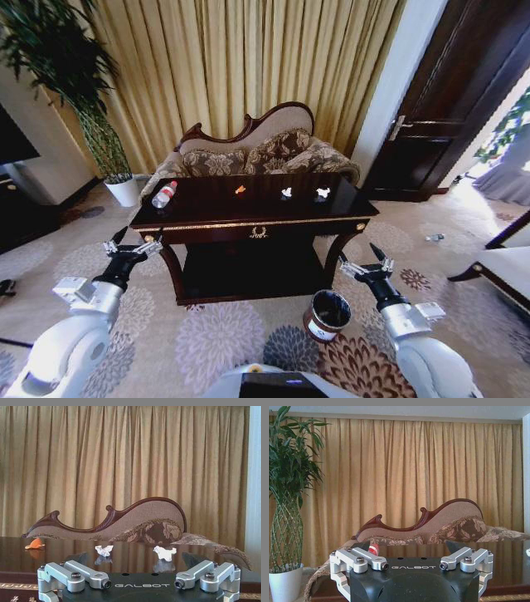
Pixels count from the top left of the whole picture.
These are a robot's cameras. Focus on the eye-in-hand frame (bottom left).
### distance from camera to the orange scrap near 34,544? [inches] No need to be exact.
around 27 in

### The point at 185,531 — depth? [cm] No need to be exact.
around 211 cm

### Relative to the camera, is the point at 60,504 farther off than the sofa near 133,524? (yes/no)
yes

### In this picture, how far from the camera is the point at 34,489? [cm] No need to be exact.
around 259 cm

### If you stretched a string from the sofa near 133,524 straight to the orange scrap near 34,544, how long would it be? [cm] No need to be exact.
around 137 cm

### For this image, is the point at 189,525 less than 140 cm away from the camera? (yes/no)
no

